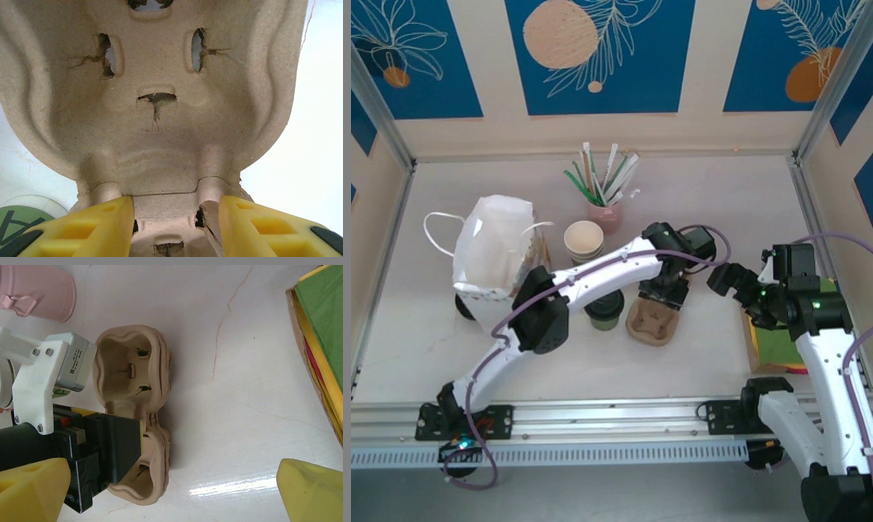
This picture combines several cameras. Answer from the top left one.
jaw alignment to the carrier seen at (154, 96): Left: 1cm; up: 4cm
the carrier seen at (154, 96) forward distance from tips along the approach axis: 4cm
